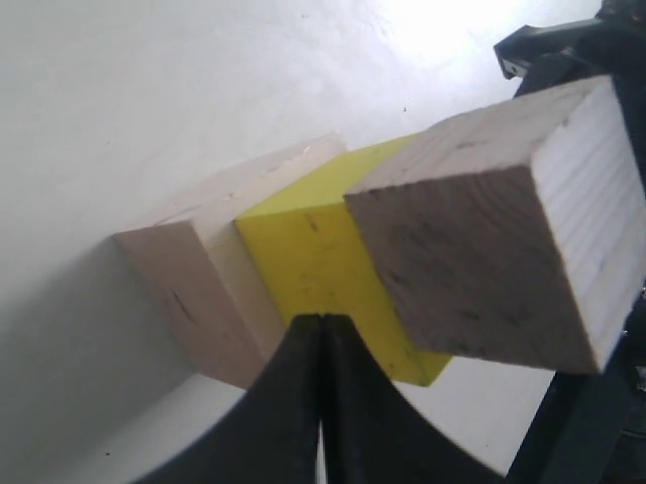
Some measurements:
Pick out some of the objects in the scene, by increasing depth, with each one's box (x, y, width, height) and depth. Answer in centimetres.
1. wooden block: [346, 78, 300, 295]; 10.1 cm
2. yellow block: [236, 136, 214, 250]; 15.4 cm
3. wooden block: [116, 135, 229, 253]; 17.7 cm

